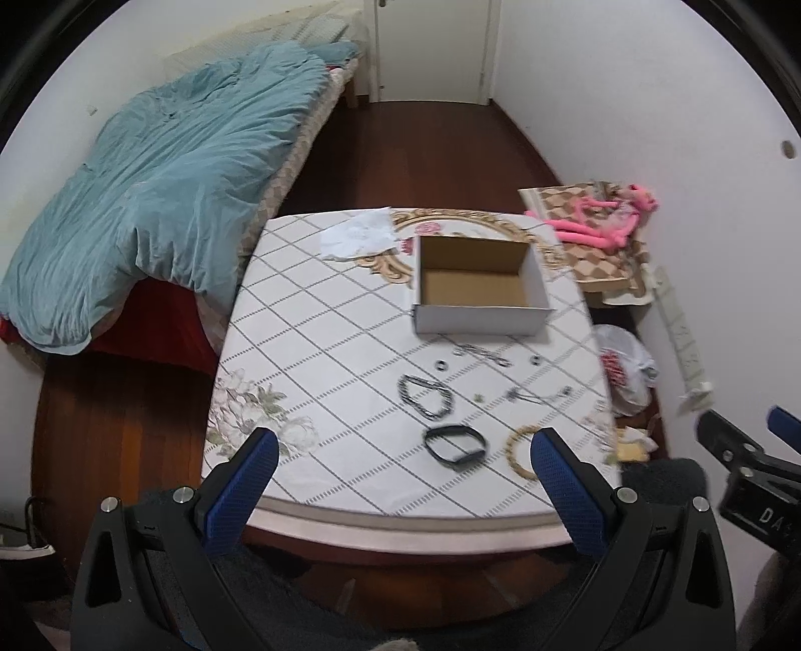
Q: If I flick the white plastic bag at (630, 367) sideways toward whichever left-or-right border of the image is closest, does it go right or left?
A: right
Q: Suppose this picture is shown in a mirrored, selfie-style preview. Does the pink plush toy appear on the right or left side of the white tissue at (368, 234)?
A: left
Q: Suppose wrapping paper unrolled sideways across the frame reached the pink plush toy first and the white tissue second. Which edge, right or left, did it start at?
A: right
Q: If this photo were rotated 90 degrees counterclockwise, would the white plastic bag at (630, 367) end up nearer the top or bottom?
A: top
